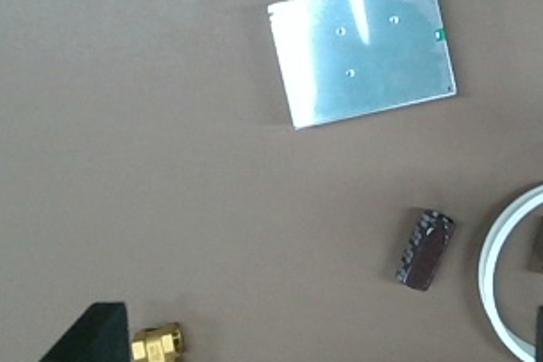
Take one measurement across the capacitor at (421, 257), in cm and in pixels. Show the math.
Actual size ≈ 6.5 cm
Edge pixels: (409, 285), (441, 212)
Apparent size = √((441 - 409)² + (285 - 212)²) = 80 px
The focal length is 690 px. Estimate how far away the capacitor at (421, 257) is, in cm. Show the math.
Distance from the camera = focal length × actual size / apparent size = 690 × 6.5 / 80 = 56.1 cm
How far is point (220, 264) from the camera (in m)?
0.580
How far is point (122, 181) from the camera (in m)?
0.572
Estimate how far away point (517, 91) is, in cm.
58.6
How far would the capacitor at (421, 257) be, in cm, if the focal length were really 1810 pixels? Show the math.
Distance from the camera = focal length × actual size / apparent size = 1810 × 6.5 / 80 = 147.1 cm
